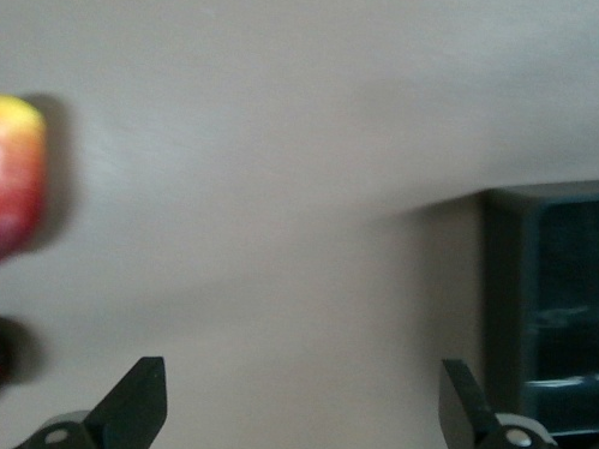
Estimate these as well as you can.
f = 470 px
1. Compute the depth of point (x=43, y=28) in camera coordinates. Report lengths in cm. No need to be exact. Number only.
33
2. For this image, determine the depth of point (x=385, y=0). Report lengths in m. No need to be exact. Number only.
0.32
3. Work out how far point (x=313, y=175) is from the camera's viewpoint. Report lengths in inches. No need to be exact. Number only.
14
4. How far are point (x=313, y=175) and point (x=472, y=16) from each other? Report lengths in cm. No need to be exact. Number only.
16
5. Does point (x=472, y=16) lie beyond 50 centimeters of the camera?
No.
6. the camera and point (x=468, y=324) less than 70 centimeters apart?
Yes.
